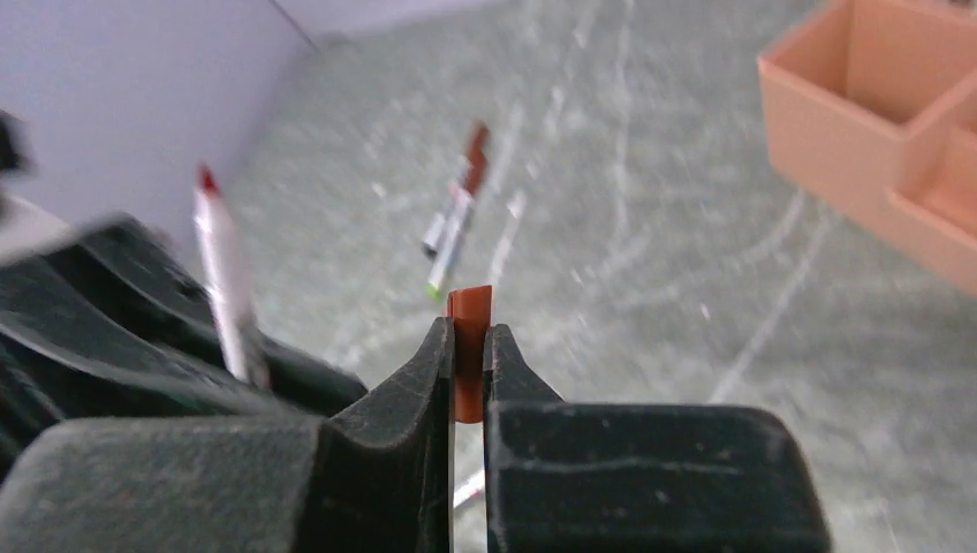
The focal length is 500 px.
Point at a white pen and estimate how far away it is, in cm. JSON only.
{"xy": [218, 235], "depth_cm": 12.6}
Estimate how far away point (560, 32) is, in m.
0.500
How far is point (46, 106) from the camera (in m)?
0.560
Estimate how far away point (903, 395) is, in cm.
24.0
